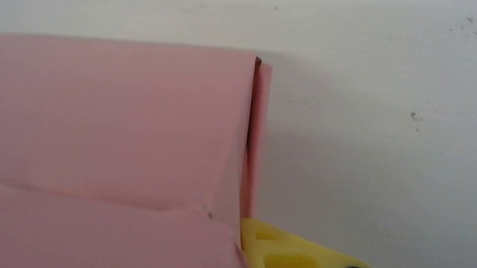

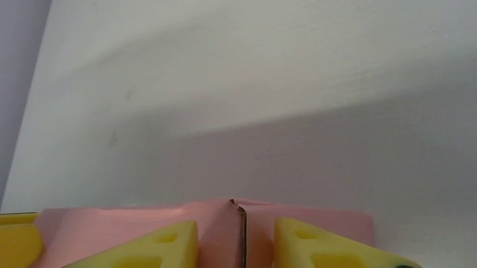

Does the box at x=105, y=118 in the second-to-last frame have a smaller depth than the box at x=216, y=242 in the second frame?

no

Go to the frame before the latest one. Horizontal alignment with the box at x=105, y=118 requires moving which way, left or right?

left

